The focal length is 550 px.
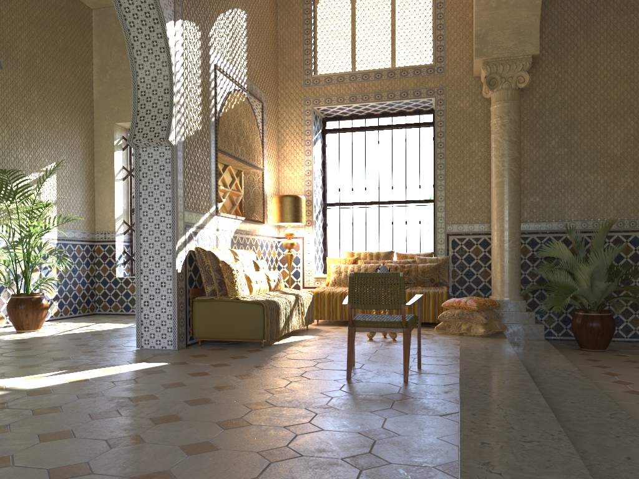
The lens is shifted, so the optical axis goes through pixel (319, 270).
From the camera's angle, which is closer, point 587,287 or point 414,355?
point 414,355

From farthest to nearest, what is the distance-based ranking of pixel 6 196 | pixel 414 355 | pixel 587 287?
pixel 6 196
pixel 587 287
pixel 414 355

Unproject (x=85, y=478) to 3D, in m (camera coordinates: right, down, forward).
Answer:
(-1.44, 1.28, 3.40)

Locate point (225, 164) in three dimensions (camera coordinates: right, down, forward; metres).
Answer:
(-1.85, -2.09, 10.90)

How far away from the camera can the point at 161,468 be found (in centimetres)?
355

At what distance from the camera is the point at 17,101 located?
12.0 m

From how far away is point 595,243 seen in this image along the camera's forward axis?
10.3m

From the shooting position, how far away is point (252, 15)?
1157 centimetres

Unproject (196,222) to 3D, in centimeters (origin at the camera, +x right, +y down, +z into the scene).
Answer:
(-202, -78, 909)

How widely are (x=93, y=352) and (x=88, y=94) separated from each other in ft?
28.5

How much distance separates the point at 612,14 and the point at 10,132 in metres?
12.8

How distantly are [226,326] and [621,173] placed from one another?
28.4 ft

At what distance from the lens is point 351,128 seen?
13723 millimetres

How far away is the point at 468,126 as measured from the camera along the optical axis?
12.1m

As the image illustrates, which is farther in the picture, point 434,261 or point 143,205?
point 434,261

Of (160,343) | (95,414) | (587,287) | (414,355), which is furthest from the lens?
(587,287)

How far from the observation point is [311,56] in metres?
13.0

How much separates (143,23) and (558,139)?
8450 mm

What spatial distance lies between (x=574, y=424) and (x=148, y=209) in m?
6.47

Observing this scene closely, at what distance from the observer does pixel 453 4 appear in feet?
39.9

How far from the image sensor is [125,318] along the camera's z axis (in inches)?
531

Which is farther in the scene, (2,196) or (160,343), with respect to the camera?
(2,196)

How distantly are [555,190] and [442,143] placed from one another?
258cm
